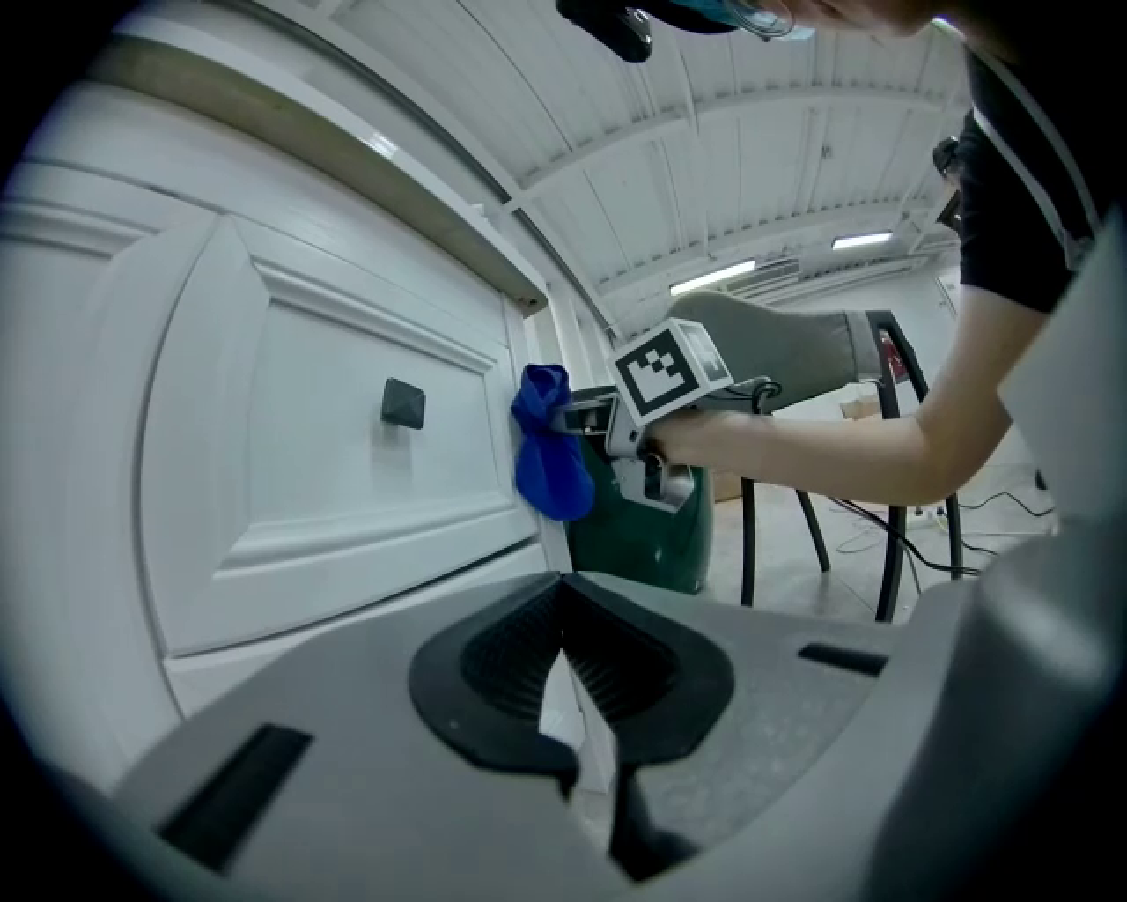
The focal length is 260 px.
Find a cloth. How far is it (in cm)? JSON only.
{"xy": [550, 457], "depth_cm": 28.2}
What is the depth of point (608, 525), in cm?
68.3
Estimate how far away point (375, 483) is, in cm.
14.3
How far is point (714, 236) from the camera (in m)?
2.381
